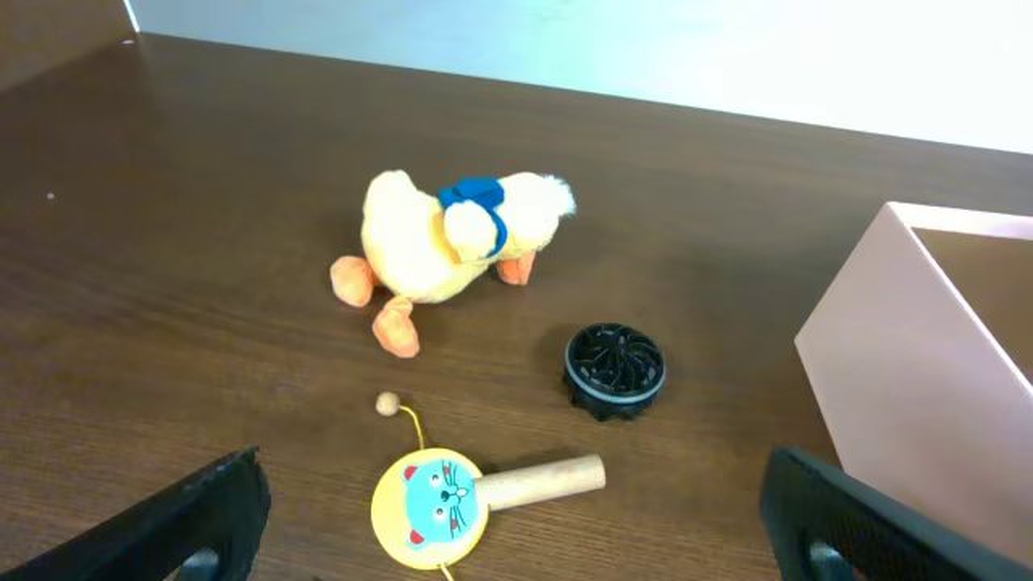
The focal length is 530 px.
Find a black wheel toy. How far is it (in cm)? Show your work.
Position in the image: (615, 373)
Edge pixels: (565, 372), (665, 372)
Span in pixels = 665 - 565 = 100 px
Real span ≈ 5.1 cm
Depth = focal length · real span / span in pixels = 530 · 5.1 / 100 = 27.0 cm
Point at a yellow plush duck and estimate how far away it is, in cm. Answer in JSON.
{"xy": [436, 239], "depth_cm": 28.0}
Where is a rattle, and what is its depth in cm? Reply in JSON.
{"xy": [436, 497], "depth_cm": 22.1}
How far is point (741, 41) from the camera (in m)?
0.524
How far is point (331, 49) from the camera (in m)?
0.599
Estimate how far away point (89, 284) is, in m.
0.312
